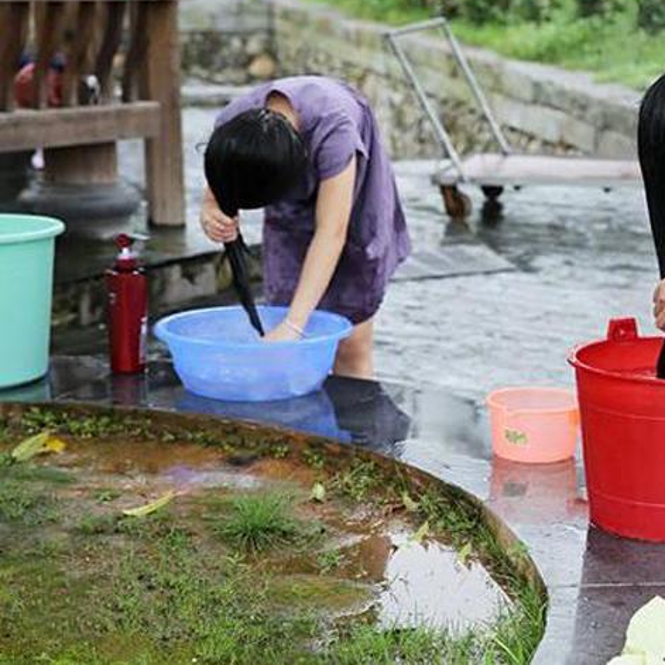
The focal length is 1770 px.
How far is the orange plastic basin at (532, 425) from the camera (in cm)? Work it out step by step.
Edge pixels: (489, 424), (579, 424)
Real size: about 22.2 cm
Apparent size = 579 - 489 = 90 px
Distance from the camera = focal length * real size / apparent size = 1770 * 22.2 / 90 = 436.6 cm
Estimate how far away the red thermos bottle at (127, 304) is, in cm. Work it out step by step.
Edge pixels: (127, 234), (127, 374)
Real size: about 40.1 cm
Apparent size = 374 - 234 = 140 px
Distance from the camera = focal length * real size / apparent size = 1770 * 40.1 / 140 = 507.0 cm
